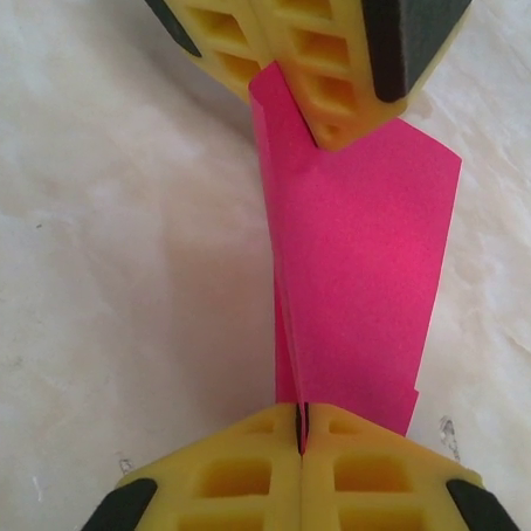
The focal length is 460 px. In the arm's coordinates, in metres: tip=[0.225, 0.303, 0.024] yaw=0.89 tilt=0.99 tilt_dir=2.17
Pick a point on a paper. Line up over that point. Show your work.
Paper: pixel (359, 273)
Where the gripper would land: (272, 437)
Error right in the picture ≈ 0.024 m
Error up in the picture ≈ 0.045 m
Picture right, in the arm's axes = (cos(yaw), sin(yaw)) = (cos(0.89), sin(0.89)) = (0.629, 0.777)
Picture up, in the arm's axes = (-sin(yaw), cos(yaw)) = (-0.777, 0.629)
Move = error right · picture right + error up · picture up = 0.024 · (0.629, 0.777) + 0.045 · (-0.777, 0.629) = (-0.020, 0.047) m
New position = tip + move = (0.225, 0.303) + (-0.020, 0.047) = (0.205, 0.350) m
Length of the move = √((-0.020)² + 0.047²) = 0.051 m
Lined up before moving (within 0.02 m)? 0.051 ≥ 0.02, so no
